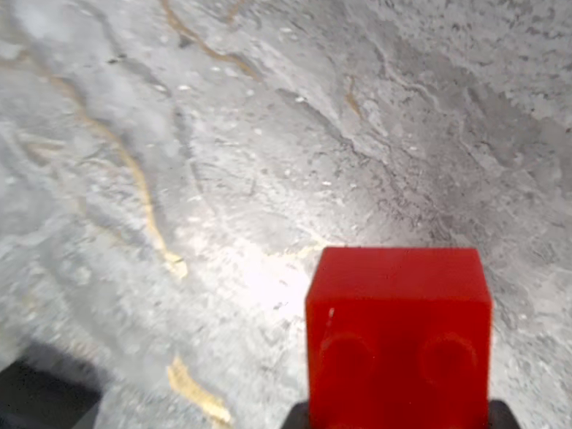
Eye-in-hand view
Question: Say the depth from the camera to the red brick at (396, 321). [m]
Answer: The red brick at (396, 321) sits about 0.081 m away.

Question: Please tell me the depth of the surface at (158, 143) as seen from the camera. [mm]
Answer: It's roughly 161 mm from the lens.

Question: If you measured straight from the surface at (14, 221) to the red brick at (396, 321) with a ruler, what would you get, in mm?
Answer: Estimated: 139 mm.

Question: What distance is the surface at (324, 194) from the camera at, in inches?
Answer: That's 6.0 in.

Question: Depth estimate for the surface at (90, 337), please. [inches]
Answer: The camera is 7.2 in from the surface at (90, 337).

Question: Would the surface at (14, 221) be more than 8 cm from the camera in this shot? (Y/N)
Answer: Y

